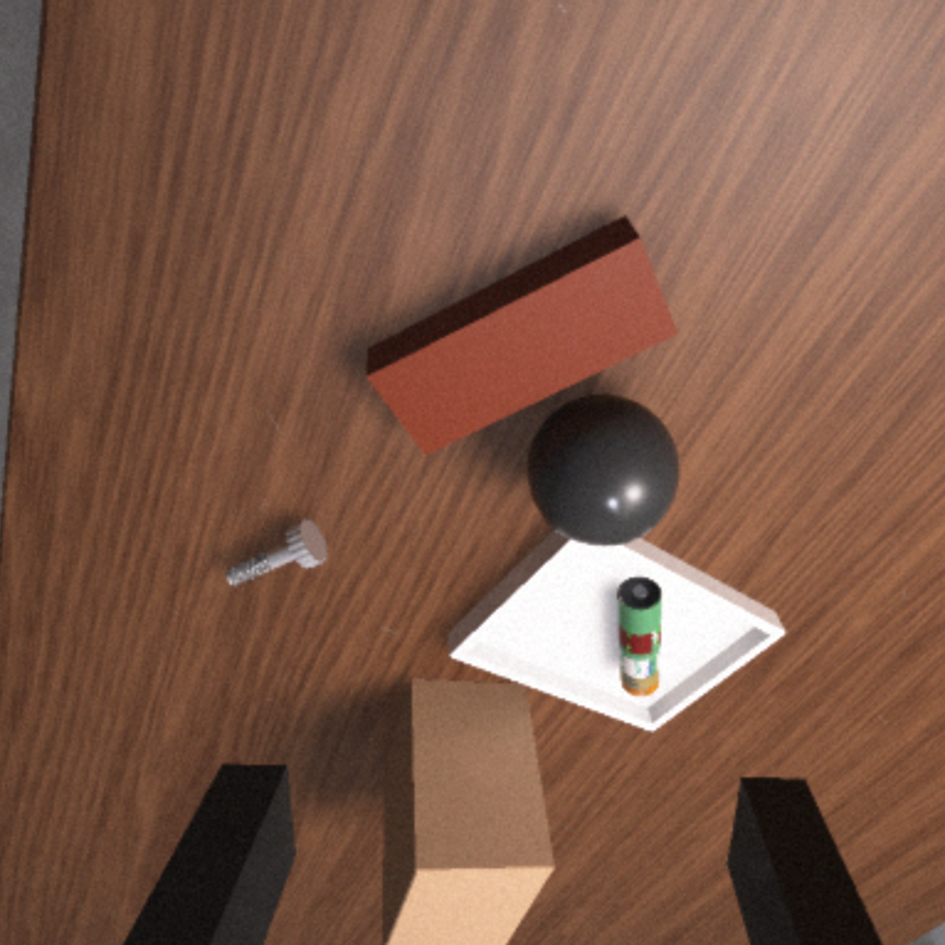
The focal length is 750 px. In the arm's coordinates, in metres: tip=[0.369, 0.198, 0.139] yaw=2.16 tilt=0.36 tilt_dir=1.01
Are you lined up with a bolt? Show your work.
Bolt: pixel (299, 546)
Going straight down, the gripper lands at: (447, 284)
Gap right in the picture ≈ -0.063 m
Gap up in the picture ≈ -0.101 m
Picture right, in the arm's axes = (cos(yaw), sin(yaw)) = (cos(2.16), sin(2.16)) = (-0.556, 0.831)
Picture up, in the arm's axes = (-sin(yaw), cos(yaw)) = (-0.831, -0.556)
Move = gap right × picture right + gap up × picture up = -0.063 × (-0.556, 0.831) + (-0.101) × (-0.831, -0.556) = (0.119, 0.004) m
Target = tip + move = (0.369, 0.198) + (0.119, 0.004) = (0.488, 0.202) m
Distance to move = √(0.119² + 0.004²) = 0.119 m
Lined up (within 0.02 m)? 0.119 ≥ 0.02, so no
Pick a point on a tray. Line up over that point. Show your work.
Tray: pixel (583, 627)
Going straight down, the gripper lands at: (447, 284)
Gap right in the picture ≈ 0.061 m
Gap up in the picture ≈ -0.185 m
Picture right, in the arm's axes = (cos(yaw), sin(yaw)) = (cos(2.16), sin(2.16)) = (-0.556, 0.831)
Picture up, in the arm's axes = (-sin(yaw), cos(yaw)) = (-0.831, -0.556)
Move = gap right × picture right + gap up × picture up = 0.061 × (-0.556, 0.831) + (-0.185) × (-0.831, -0.556) = (0.120, 0.154) m
Target = tip + move = (0.369, 0.198) + (0.120, 0.154) = (0.489, 0.352) m
Distance to move = √(0.120² + 0.154²) = 0.195 m
Lined up already (within 0.02 m)? 0.195 ≥ 0.02, so no
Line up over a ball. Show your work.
Ball: pixel (603, 470)
Going straight down, the gripper lands at: (447, 284)
Gap right in the picture ≈ 0.047 m
Gap up in the picture ≈ -0.045 m
Picture right, in the arm's axes = (cos(yaw), sin(yaw)) = (cos(2.16), sin(2.16)) = (-0.556, 0.831)
Picture up, in the arm's axes = (-sin(yaw), cos(yaw)) = (-0.831, -0.556)
Move = gap right × picture right + gap up × picture up = 0.047 × (-0.556, 0.831) + (-0.045) × (-0.831, -0.556) = (0.011, 0.064) m
Target = tip + move = (0.369, 0.198) + (0.011, 0.064) = (0.380, 0.262) m
Distance to move = √(0.011² + 0.064²) = 0.065 m
Lined up already (within 0.02 m)? 0.065 ≥ 0.02, so no
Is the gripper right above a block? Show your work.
Block: pixel (524, 336)
Going straight down, the gripper lands at: (447, 284)
Gap right in the picture ≈ 0.024 m
Gap up in the picture ≈ -0.010 m
Picture right, in the arm's axes = (cos(yaw), sin(yaw)) = (cos(2.16), sin(2.16)) = (-0.556, 0.831)
Picture up, in the arm's axes = (-sin(yaw), cos(yaw)) = (-0.831, -0.556)
Move = gap right × picture right + gap up × picture up = 0.024 × (-0.556, 0.831) + (-0.010) × (-0.831, -0.556) = (-0.005, 0.026) m
Target = tip + move = (0.369, 0.198) + (-0.005, 0.026) = (0.364, 0.224) m
Distance to move = √((-0.005)² + 0.026²) = 0.026 m
Lined up (within 0.02 m)? 0.026 ≥ 0.02, so no
